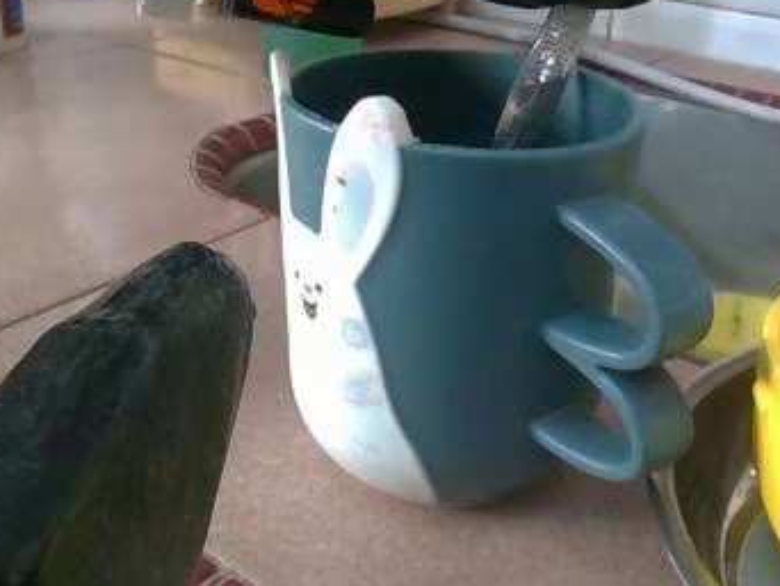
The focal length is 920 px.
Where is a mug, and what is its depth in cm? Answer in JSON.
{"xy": [459, 345], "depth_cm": 18.3}
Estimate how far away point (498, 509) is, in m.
0.22
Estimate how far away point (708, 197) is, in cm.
61.0
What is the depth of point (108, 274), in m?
0.32
